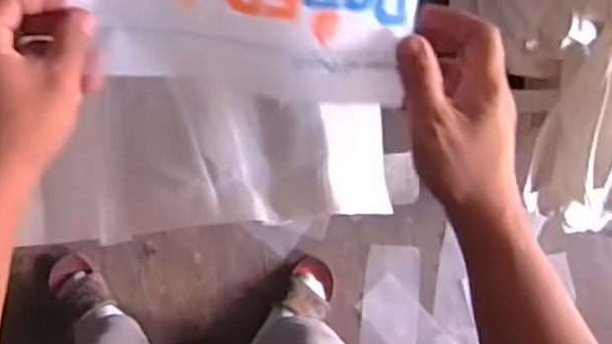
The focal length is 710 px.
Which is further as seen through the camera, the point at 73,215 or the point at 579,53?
the point at 579,53

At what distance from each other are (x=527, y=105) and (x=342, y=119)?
0.26 meters

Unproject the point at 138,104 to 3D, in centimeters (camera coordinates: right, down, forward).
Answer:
(-13.3, -5.3, 54.6)

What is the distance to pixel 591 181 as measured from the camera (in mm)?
691

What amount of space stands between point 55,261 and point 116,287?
13.8 cm

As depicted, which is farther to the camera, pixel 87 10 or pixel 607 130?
pixel 607 130

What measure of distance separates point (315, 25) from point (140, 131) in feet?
0.57

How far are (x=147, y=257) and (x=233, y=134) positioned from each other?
0.95 meters

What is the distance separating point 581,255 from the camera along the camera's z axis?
1674mm

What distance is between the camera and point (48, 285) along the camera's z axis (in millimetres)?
1381

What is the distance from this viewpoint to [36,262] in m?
1.39

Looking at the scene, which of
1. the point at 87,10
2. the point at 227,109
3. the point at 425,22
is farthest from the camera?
the point at 227,109

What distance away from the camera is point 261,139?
1.853ft

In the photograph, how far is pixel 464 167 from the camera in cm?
45.5

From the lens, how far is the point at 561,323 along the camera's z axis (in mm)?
456

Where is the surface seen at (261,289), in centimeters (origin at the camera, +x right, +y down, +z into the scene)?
(-9.5, 24.2, 146.4)

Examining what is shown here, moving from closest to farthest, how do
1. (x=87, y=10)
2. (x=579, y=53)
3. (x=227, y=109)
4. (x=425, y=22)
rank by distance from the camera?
(x=87, y=10)
(x=425, y=22)
(x=227, y=109)
(x=579, y=53)

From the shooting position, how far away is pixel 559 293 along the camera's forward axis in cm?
45.9

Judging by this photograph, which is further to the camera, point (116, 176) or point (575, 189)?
point (575, 189)

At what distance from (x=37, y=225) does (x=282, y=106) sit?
212 millimetres

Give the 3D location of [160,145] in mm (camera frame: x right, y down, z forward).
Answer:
(-115, -21, 548)

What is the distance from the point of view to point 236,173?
1.815 feet

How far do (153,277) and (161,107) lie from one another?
3.169 ft
